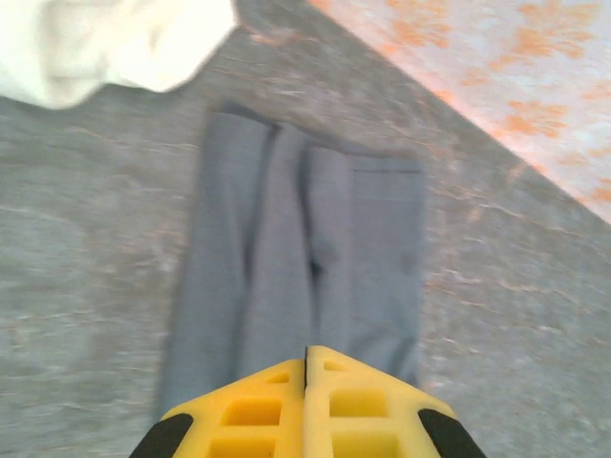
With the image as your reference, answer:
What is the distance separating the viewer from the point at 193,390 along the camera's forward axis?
0.783 ft

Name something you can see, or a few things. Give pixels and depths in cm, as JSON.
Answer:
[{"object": "t-shirt", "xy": [305, 239], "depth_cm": 28.0}, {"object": "cream-white garment", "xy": [96, 39], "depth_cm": 19.5}]

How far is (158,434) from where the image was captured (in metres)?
0.061

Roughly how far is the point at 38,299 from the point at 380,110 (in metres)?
0.280

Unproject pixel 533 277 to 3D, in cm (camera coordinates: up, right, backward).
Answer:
(-4.7, 23.3, -37.4)

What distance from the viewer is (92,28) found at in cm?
19.3

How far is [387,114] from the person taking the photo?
1.053 ft

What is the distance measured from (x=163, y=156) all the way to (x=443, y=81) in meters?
0.252

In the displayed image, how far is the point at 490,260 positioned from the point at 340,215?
0.164 m

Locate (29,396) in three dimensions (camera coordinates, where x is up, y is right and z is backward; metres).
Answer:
(-0.092, -0.150, -0.206)

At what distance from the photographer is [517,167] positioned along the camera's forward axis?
38.1cm

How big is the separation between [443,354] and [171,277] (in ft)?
0.765

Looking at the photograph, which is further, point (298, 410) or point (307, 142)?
point (307, 142)

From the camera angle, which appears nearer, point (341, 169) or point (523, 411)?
point (341, 169)

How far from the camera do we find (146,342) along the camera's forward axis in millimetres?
231

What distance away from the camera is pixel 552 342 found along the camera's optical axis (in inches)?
14.80

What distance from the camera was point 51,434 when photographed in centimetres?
20.8

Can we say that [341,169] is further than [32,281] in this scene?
Yes
